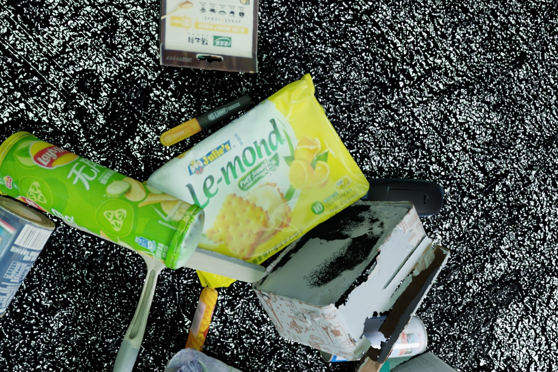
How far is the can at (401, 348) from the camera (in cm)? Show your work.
Endpoints: (319, 351), (427, 344)
True span ≈ 14.2 cm
Span in the image = √((427 − 319)² + (351 − 344)²) = 108 px
Focal length ≈ 490 px
Distance from the camera = focal length × true span ÷ span in the image = 490 × 14.2 ÷ 108 = 64.4 cm
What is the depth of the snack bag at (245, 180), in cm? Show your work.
Endpoints: (148, 185), (312, 79)
True span ≈ 23.2 cm
Span in the image = √((312 − 148)² + (185 − 79)²) = 195 px
Distance from the camera = focal length × true span ÷ span in the image = 490 × 23.2 ÷ 195 = 58.3 cm
